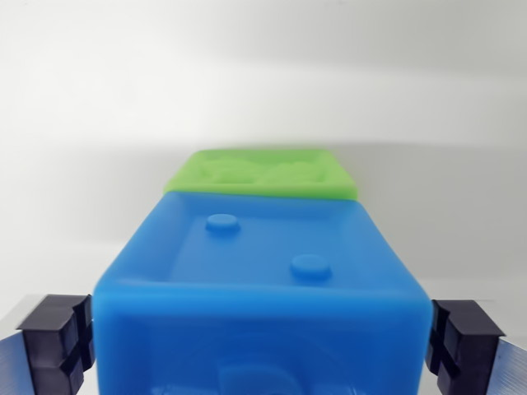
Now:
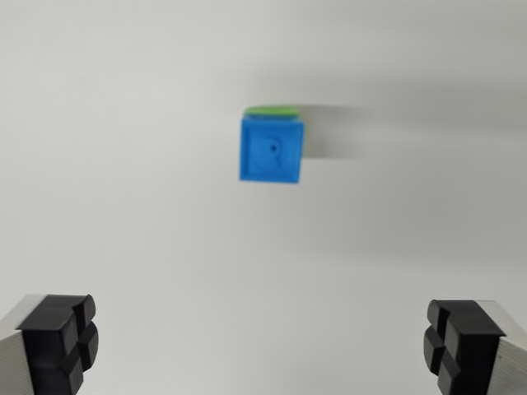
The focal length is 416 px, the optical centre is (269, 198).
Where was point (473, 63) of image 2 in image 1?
out of view
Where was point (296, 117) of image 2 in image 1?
[352, 208]
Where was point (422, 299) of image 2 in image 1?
out of view
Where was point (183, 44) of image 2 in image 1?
out of view
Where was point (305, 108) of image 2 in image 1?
[355, 151]
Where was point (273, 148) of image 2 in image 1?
out of view
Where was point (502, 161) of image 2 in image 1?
out of view
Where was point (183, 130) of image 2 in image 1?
[26, 211]
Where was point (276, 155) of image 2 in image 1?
out of view
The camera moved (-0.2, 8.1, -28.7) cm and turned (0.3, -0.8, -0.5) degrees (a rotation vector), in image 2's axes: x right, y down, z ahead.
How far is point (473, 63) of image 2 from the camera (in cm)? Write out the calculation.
Match in image 1: out of view, so can't triangulate
Estimated depth ≈ 43.5 cm
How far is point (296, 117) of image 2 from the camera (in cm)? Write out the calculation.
Match in image 1: (352, 208)
Lens distortion: small
With the camera's turn undone = (352, 208) rotated by (-0.3, 0.8, 0.5) degrees = (358, 211)
Disparity in y = 211 - 117 = 94 px
Pixels from centre = 211 - 198 = 13 px
Depth = (focal length * move down - pixels from centre * move ahead) / disparity = (416 * 8.1 - 13 * (-28.7)) / 94 = (3369.6 - (-373.1)) / 94 = 3742.7 / 94 = 39.8 cm
